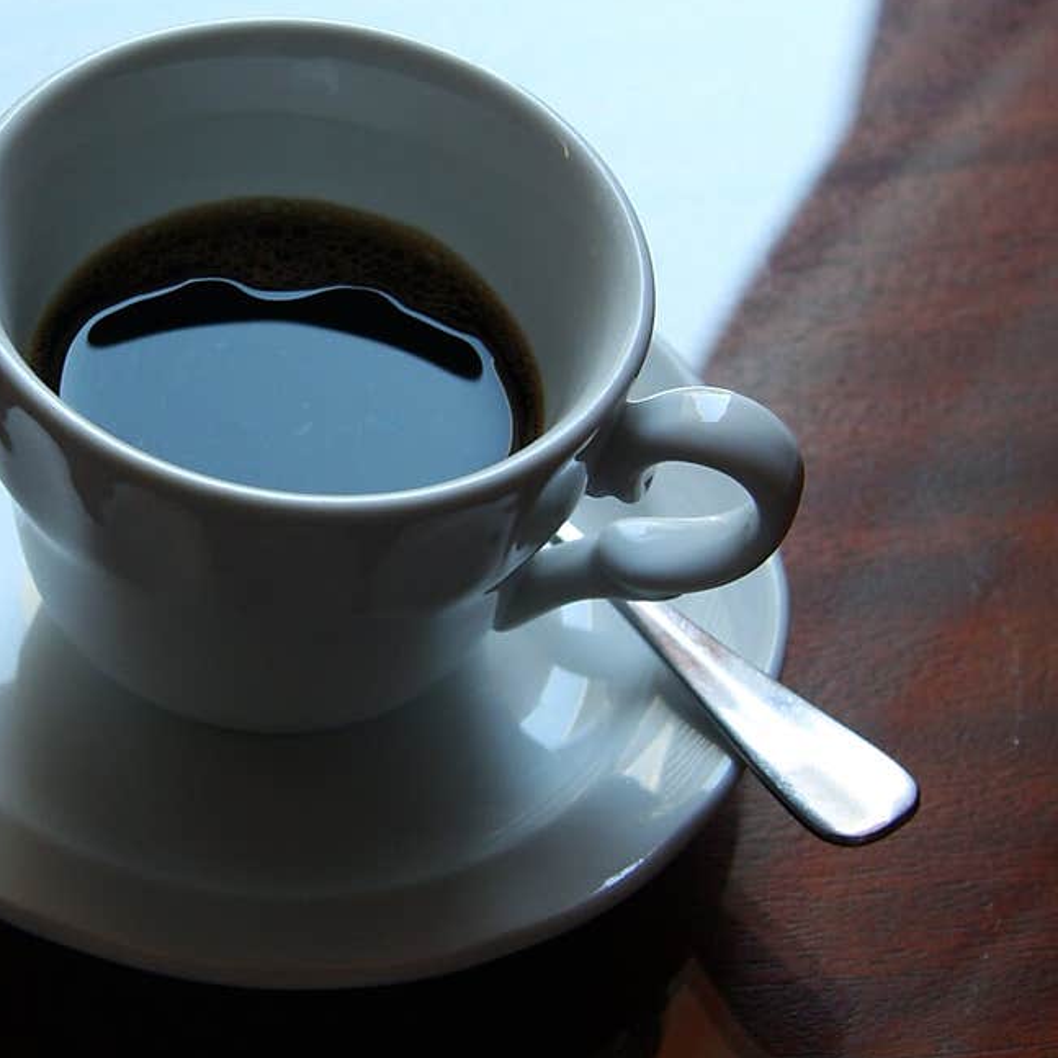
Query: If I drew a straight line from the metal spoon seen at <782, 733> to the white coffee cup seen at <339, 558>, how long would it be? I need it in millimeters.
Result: Roughly 72 mm in a straight line.
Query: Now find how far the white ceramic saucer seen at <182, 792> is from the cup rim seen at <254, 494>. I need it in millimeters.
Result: Roughly 54 mm.
